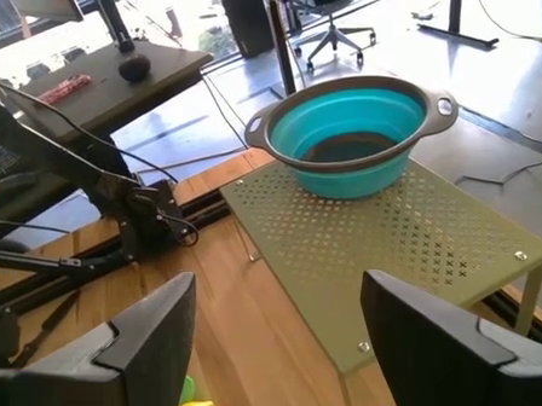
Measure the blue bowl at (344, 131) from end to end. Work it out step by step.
Physical span ≈ 19.7 cm
Endpoints: (288, 165), (441, 92)
Span in the image = √((441 − 288)² + (165 − 92)²) = 170 px
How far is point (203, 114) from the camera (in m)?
3.107
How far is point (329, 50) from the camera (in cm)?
338.8
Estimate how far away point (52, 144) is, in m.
0.542
